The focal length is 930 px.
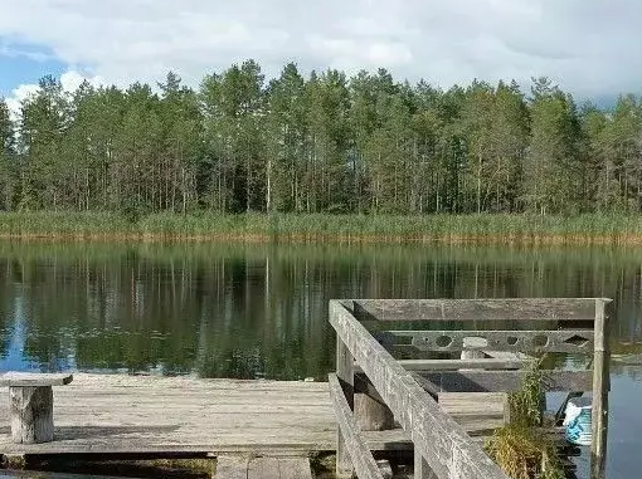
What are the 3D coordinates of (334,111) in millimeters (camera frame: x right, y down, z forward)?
(986, -10708, 79353)

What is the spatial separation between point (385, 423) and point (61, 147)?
215 ft

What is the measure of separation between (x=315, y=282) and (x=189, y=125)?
41753mm

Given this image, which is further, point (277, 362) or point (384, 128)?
point (384, 128)

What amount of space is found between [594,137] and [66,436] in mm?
76216

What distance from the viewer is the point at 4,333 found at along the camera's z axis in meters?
19.1

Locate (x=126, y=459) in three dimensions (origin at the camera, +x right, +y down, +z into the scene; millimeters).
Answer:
(-1958, 2228, 9162)

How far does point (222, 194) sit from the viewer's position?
233ft

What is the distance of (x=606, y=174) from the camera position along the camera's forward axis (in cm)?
7701

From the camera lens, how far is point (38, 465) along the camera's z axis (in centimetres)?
900

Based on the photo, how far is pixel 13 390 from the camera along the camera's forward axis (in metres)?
8.99

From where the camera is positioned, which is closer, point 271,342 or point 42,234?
point 271,342

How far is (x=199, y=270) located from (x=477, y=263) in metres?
13.0

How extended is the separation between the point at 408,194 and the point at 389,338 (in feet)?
220

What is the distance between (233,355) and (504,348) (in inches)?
300

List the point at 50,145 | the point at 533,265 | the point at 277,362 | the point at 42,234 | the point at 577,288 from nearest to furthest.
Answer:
the point at 277,362
the point at 577,288
the point at 533,265
the point at 42,234
the point at 50,145

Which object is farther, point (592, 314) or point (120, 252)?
point (120, 252)

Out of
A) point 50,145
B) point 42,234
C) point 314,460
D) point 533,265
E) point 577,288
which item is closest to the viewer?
point 314,460

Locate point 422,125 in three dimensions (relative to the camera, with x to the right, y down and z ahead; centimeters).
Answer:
(807, -925, 7793)

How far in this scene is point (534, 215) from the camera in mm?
61563

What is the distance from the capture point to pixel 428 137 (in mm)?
78776

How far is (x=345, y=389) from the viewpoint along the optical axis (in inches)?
329

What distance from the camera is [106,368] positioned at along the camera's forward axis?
1530 centimetres
